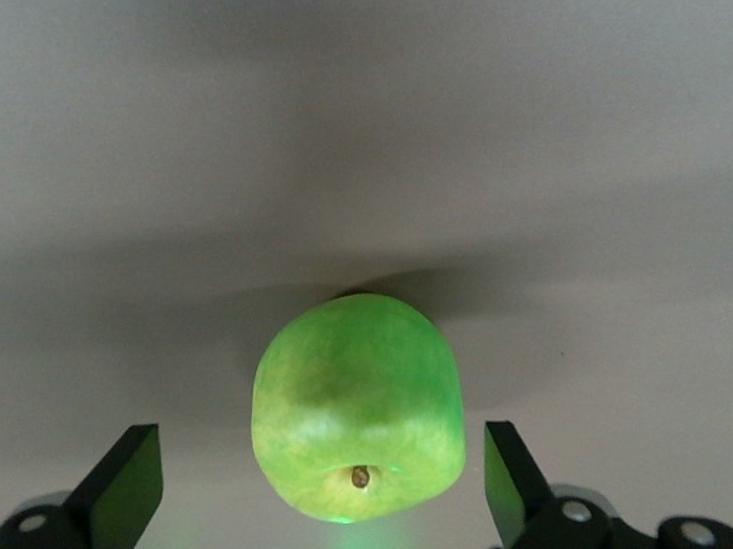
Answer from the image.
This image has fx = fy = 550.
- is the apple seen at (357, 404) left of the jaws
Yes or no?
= no
